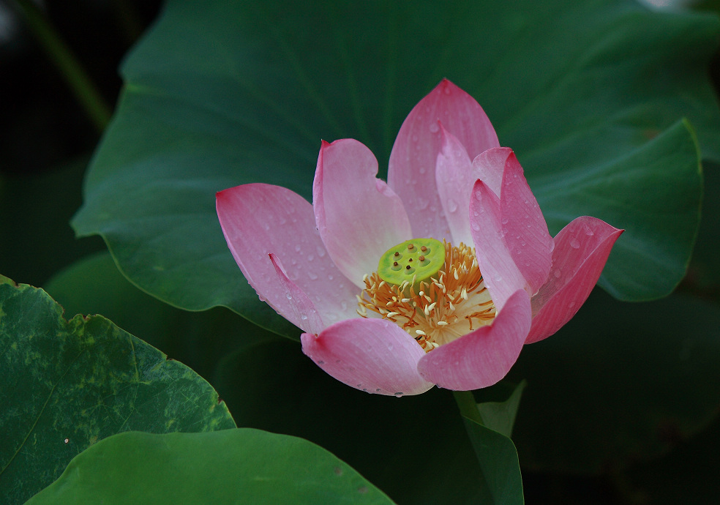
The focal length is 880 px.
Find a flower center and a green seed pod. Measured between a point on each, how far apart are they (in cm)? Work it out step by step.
Flower center: at (429, 291), depth ~ 37.9 cm
Green seed pod: at (412, 261), depth ~ 37.5 cm
Offset across the image ~ 1.5 cm
Depth offset = 37.9 - 37.5 = 0.4 cm
Total distance = sqrt(offset across the image**2 + depth offset**2) = sqrt(1.5**2 + 0.4**2) = 1.6 cm
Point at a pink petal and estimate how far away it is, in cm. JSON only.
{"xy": [427, 149], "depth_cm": 40.0}
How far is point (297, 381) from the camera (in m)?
0.409
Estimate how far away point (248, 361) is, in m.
0.411
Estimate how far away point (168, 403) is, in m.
0.328
